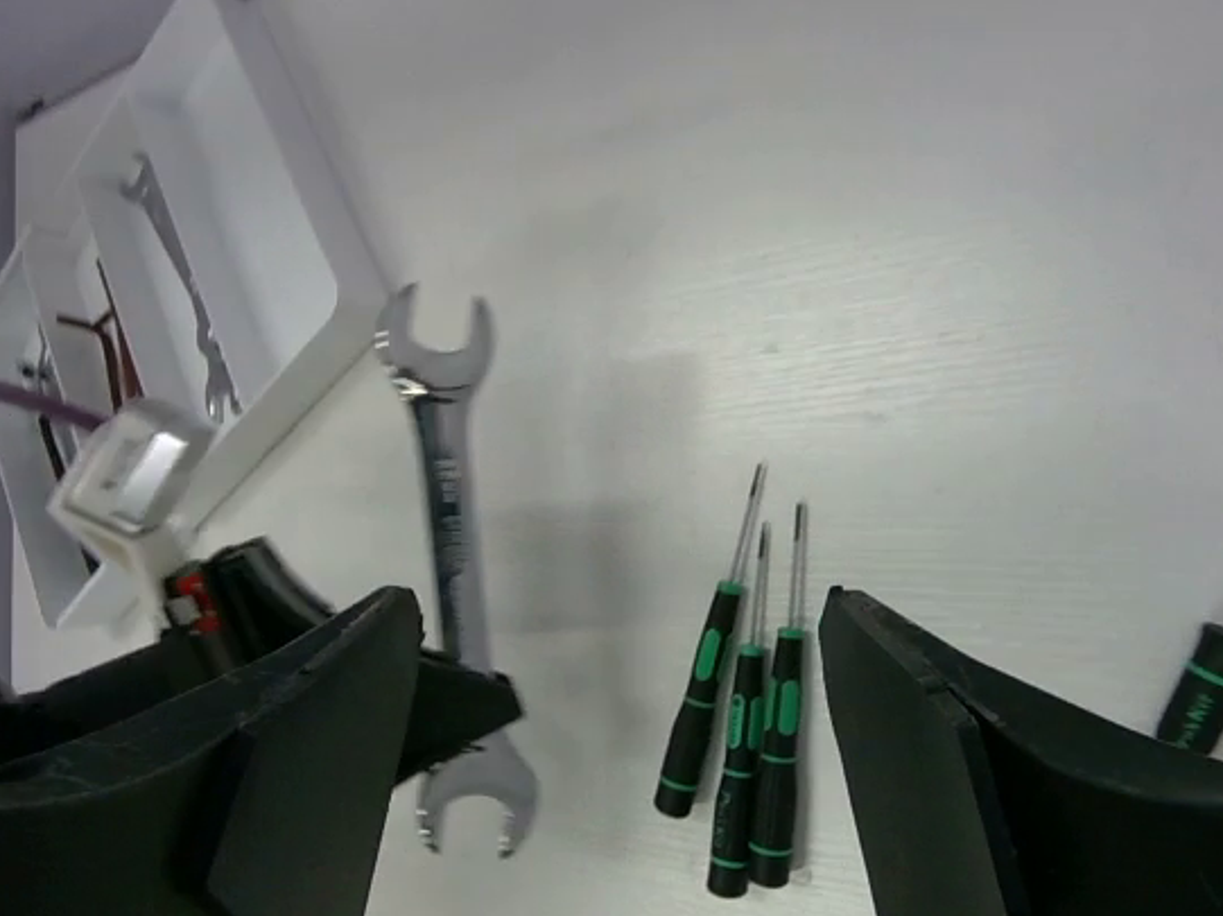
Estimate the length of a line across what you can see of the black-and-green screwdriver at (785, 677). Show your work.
Physical size ≈ 14.5 cm
Endpoints: (767, 885), (801, 502)
Size in the image = √((801 − 767)² + (885 − 502)²) = 385 px
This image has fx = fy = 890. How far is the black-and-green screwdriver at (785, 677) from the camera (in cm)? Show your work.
Depth = focal length × physical size / size in the image = 890 × 14.5 / 385 = 33.5 cm
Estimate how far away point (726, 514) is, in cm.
36.6
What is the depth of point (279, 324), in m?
0.528
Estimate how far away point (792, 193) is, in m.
0.353
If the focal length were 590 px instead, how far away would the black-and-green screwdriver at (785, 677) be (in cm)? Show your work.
Depth = focal length × physical size / size in the image = 590 × 14.5 / 385 = 22.2 cm
